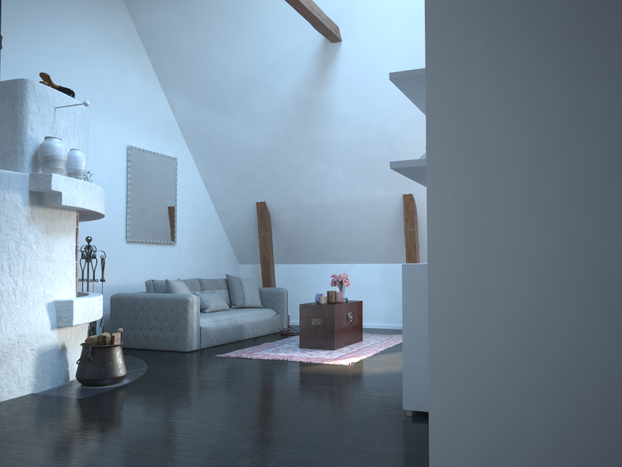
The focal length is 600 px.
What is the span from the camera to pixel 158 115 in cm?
807

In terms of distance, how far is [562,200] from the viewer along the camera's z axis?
3.81 feet

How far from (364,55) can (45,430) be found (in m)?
5.22

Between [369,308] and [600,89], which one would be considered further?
[369,308]

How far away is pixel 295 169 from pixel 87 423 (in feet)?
17.4

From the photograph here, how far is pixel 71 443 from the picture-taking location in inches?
121

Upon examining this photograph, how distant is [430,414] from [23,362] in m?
3.59

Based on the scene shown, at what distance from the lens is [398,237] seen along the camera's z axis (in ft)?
27.7

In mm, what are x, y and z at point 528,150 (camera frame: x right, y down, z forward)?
(457, -175, 1256)

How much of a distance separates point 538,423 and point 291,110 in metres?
6.84

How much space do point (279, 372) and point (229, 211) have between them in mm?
4420

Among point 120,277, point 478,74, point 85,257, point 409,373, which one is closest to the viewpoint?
point 478,74

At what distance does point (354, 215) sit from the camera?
8458mm

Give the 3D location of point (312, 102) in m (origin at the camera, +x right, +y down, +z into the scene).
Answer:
(0.02, -1.64, 7.55)

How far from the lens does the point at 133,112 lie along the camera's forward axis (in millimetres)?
7603

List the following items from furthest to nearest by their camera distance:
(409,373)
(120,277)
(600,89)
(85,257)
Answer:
(120,277), (85,257), (409,373), (600,89)

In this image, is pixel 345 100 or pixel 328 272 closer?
pixel 345 100

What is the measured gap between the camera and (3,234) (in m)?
4.26

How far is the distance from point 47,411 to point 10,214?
4.73ft

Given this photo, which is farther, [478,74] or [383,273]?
[383,273]

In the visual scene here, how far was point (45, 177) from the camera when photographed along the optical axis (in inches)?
174

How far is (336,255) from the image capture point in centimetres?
904

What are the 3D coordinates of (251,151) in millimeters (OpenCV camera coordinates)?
(-828, -1132, 8328)
